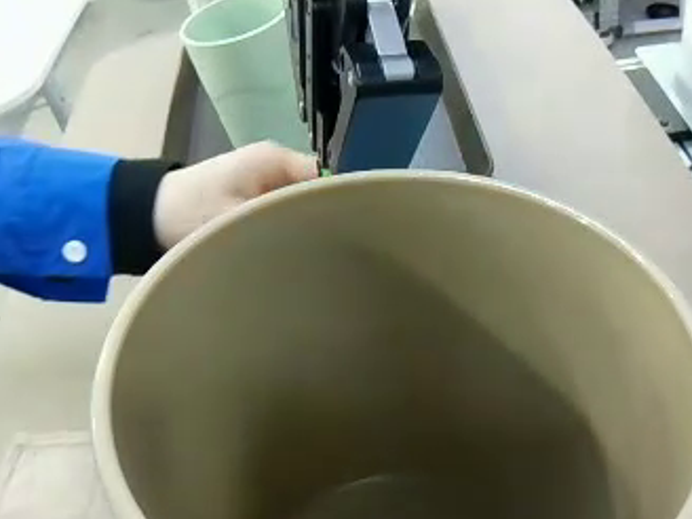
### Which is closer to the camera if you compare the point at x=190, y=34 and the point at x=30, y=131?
the point at x=190, y=34

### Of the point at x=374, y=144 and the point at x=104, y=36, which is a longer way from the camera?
the point at x=104, y=36

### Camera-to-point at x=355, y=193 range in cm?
approximately 12.7 centimeters

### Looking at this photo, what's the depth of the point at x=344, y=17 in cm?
approximately 25.6 centimeters

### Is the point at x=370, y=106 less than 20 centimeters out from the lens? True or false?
false

